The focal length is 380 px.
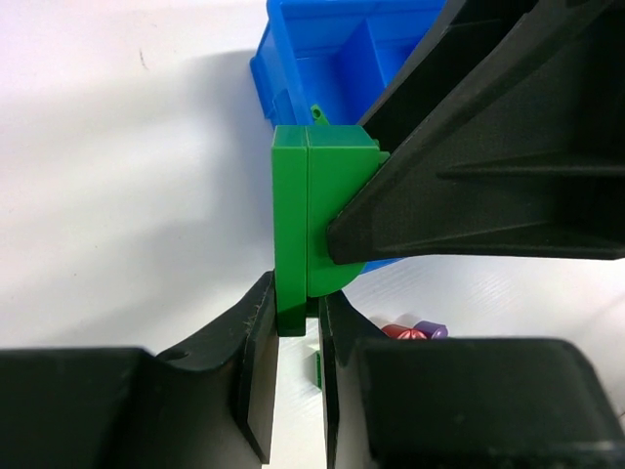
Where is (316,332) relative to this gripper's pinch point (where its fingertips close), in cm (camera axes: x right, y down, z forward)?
(0.7, 6.6, 18.4)

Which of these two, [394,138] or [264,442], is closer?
[264,442]

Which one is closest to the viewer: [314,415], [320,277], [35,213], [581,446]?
[581,446]

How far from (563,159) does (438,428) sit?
87 millimetres

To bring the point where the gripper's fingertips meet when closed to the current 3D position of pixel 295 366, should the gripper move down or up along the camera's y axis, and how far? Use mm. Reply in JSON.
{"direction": "down", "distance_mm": 93}

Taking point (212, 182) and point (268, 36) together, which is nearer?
point (268, 36)

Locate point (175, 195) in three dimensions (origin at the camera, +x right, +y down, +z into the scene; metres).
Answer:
(-0.111, -0.031, 0.300)

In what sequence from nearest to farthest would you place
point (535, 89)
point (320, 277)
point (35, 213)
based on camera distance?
point (535, 89) → point (320, 277) → point (35, 213)

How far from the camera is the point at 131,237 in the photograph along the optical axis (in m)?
0.29

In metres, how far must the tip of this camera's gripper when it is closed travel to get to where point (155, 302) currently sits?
0.18

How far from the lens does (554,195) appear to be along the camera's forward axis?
10.2 cm

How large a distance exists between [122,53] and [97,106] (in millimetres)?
47

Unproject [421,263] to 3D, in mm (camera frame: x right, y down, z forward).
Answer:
(103, 28, 376)

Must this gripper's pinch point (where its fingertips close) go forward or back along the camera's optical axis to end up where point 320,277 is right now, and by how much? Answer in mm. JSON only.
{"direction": "back", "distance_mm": 33}

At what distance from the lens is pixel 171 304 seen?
292 millimetres

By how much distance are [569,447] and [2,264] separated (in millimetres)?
325

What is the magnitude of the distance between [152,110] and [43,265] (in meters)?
0.14

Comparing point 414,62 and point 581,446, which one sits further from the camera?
point 414,62

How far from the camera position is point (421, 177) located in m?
0.10

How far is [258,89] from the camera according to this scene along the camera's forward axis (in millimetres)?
327

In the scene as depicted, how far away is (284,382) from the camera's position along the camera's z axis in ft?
1.04

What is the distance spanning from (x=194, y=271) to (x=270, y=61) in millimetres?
170

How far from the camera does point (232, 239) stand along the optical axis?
1.026ft

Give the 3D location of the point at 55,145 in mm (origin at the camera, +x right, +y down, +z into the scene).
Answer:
(-188, -65, 273)

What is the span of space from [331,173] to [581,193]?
0.07 meters

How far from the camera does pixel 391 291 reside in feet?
1.18

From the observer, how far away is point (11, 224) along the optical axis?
10.24 inches
